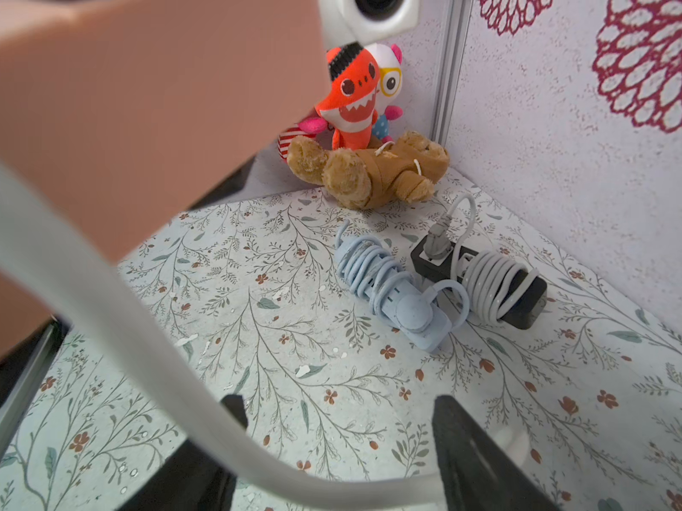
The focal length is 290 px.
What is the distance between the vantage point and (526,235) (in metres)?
0.475

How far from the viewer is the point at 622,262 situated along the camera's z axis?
0.403 metres

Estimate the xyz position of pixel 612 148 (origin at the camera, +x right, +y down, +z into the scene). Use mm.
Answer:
(368, -136, 388)

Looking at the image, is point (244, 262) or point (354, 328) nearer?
point (354, 328)

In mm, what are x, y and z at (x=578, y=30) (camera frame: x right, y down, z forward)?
(334, -295, 399)

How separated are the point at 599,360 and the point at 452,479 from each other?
0.342 metres

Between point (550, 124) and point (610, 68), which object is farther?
point (550, 124)

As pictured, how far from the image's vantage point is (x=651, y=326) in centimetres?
34.2

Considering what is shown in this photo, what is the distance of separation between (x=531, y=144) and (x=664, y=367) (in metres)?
0.348

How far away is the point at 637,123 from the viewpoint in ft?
1.173

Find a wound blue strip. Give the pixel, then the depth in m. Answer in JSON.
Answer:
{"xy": [389, 288], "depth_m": 0.341}

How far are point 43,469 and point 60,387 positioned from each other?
3.22 inches

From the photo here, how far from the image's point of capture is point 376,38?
0.128 meters

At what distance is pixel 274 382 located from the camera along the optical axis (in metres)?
0.309

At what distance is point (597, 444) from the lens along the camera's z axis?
0.257 m

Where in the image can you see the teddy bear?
(366, 173)

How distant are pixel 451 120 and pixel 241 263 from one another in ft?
1.864

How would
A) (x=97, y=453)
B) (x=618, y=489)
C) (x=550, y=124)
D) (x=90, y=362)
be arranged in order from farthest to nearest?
(x=550, y=124)
(x=90, y=362)
(x=97, y=453)
(x=618, y=489)

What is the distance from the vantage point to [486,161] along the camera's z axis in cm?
59.5
